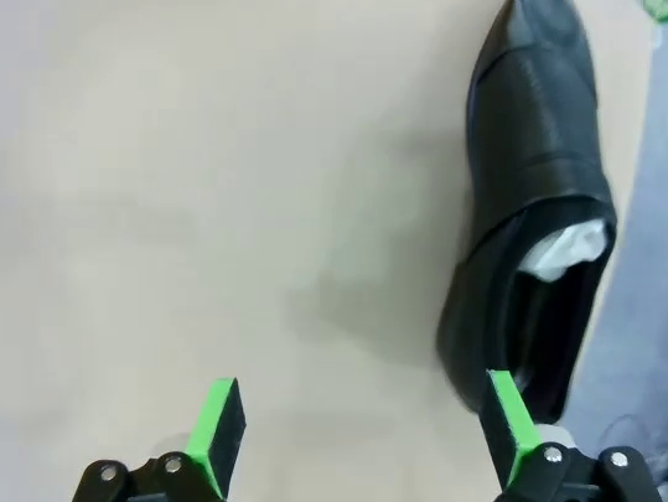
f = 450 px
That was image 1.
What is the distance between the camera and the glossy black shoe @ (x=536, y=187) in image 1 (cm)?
19.8cm.
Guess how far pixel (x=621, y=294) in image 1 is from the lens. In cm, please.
126.9cm.
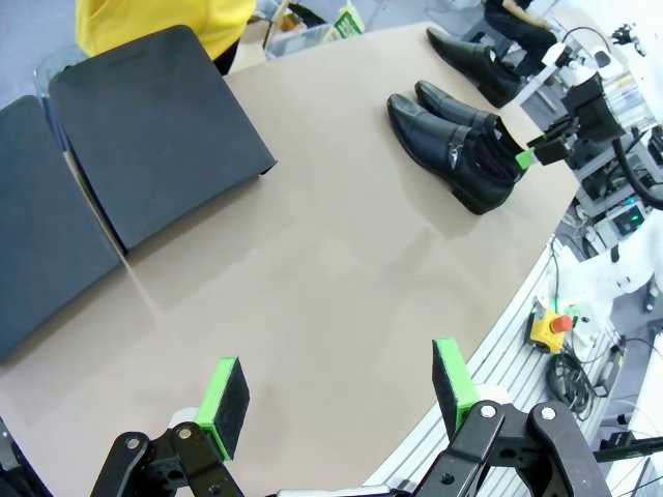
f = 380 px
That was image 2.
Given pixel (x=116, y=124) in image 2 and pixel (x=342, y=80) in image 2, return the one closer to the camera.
Pixel (x=116, y=124) in image 2.
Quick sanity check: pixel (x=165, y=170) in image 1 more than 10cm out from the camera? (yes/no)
Yes.
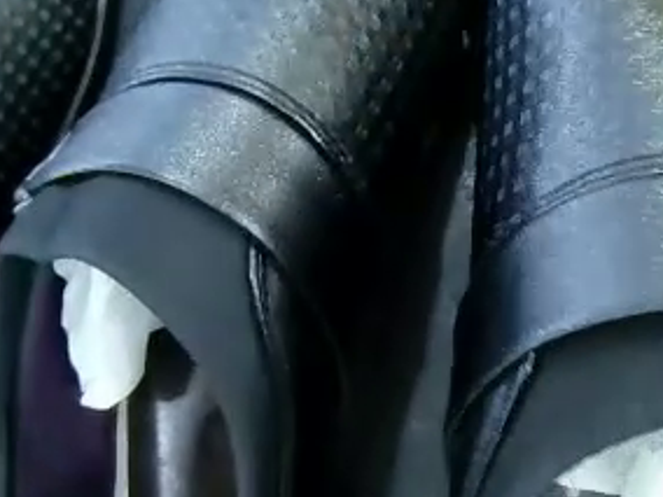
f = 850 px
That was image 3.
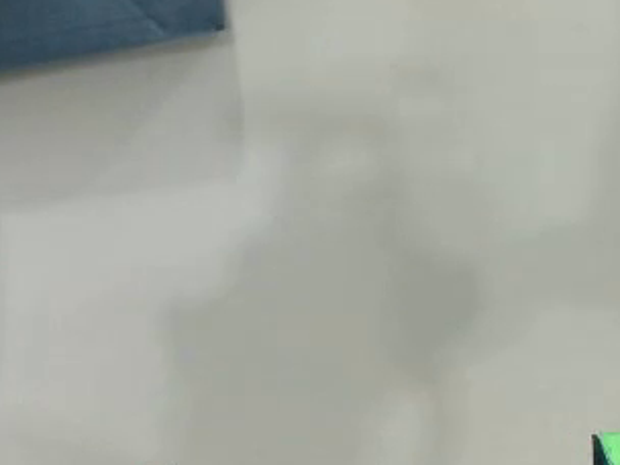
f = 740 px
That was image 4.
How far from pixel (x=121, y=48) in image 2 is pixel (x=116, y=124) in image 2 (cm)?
11.7cm.
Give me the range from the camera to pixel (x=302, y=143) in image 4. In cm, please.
38.7cm.
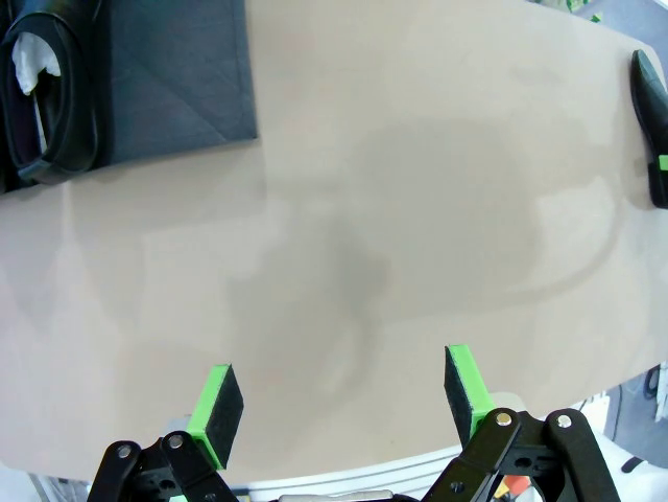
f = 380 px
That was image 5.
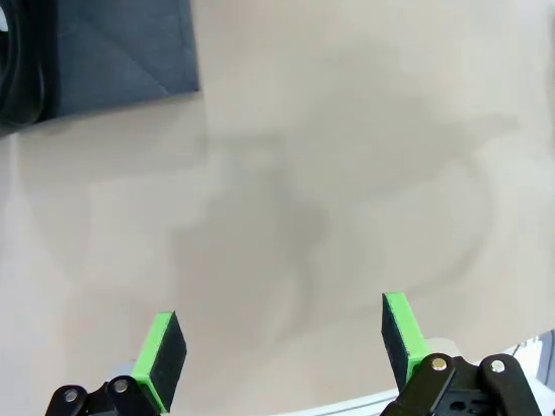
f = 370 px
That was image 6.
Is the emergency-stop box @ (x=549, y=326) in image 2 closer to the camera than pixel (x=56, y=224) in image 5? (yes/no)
No.
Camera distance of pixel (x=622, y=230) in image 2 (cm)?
222.0cm.
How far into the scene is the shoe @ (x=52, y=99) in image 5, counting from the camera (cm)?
23.0cm.
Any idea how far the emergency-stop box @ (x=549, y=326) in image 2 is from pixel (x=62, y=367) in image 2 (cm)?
86.9cm.
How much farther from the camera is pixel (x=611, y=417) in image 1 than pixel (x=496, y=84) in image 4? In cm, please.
95.0cm.
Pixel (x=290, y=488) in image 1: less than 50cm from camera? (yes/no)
Yes.
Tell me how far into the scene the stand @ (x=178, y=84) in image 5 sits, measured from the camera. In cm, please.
28.6cm.
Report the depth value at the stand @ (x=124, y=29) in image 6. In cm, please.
28.2cm.
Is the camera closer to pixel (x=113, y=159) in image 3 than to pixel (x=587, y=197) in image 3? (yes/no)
No.
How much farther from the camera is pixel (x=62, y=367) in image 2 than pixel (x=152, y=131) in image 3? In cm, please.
19.8cm.
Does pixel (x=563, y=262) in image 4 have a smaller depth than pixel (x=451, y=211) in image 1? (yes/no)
No.
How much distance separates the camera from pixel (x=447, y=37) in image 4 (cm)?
38.8cm.
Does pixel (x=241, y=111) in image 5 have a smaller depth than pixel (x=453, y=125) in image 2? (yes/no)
Yes.
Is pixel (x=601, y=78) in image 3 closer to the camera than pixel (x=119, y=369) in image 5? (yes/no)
Yes.
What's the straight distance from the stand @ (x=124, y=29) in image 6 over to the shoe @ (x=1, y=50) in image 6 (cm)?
11.4cm.
